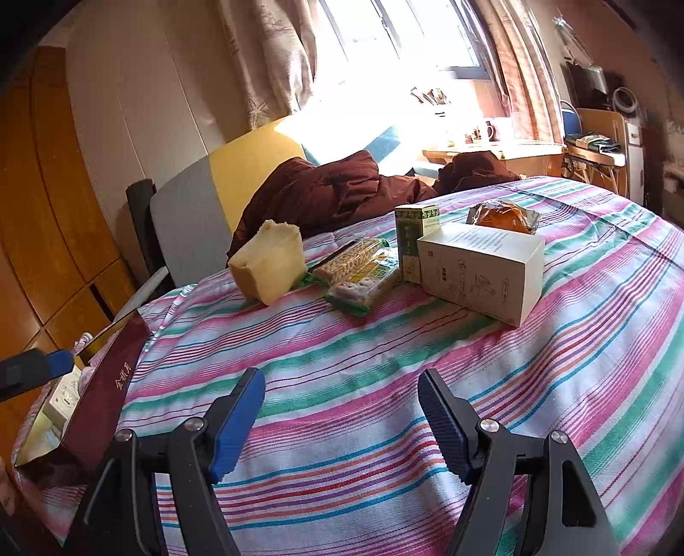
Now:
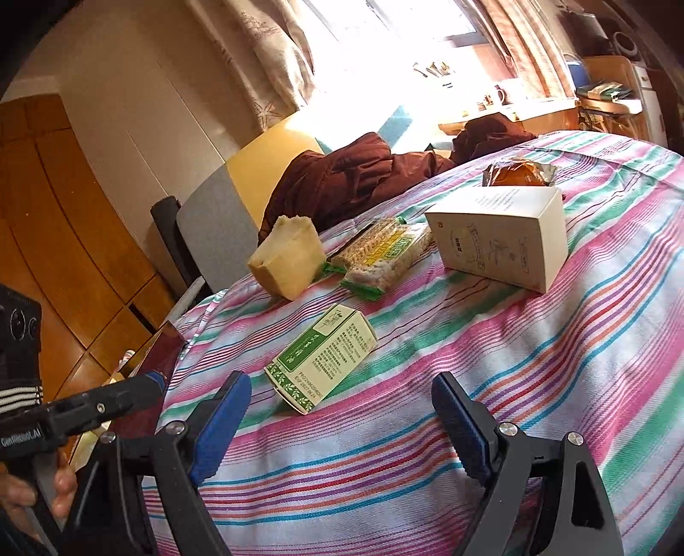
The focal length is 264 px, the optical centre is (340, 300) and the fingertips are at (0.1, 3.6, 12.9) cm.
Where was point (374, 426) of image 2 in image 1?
[362, 435]
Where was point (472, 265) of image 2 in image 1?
[454, 295]
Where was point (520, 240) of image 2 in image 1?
[505, 280]
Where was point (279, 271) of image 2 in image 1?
[261, 275]
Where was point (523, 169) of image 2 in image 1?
[511, 213]
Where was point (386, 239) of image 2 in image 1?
[370, 259]
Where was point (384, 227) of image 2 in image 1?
[367, 246]
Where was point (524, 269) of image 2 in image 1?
[503, 304]
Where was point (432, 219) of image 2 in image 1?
[422, 247]
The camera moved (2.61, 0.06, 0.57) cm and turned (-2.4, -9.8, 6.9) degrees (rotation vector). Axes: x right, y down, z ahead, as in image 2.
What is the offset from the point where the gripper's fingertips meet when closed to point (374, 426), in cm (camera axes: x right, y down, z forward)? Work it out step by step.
Match in image 1: (362, 435)
Lens distortion: large, but it mostly cancels out here
Corrected for the turn = (362, 435) rotated by (2.4, 9.8, -6.9) degrees = (423, 419)
Shift in x = 423 - 374 = 49 px
Pixels from centre = 423 - 340 = 83 px
Depth = (focal length * move right - pixels from centre * move ahead) / shift = (264 * 2.61 - 83 * 0.57) / 49 = (689.04 - 47.31) / 49 = 641.73 / 49 = 13.1 cm
Right of the camera ~ 1.8 cm
Down from the camera ~ 6.8 cm
From the fingertips = (right, down, depth) - fingertips = (1.8, 6.8, 13.1) - (0.1, 3.6, 12.9) = (1.7, 3.2, 0.2) cm
Is that point where the fingertips would close? no
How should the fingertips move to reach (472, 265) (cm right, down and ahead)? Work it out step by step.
Match in image 1: (454, 295)
Lens distortion: too large to triangulate
Estimated depth ~ 17.5 cm
Right of the camera ~ 9.7 cm
Down from the camera ~ -2.6 cm
From the fingertips = (right, down, depth) - fingertips = (9.7, -2.6, 17.5) - (0.1, 3.6, 12.9) = (9.6, -6.2, 4.6) cm
Is that point where the fingertips would close? no
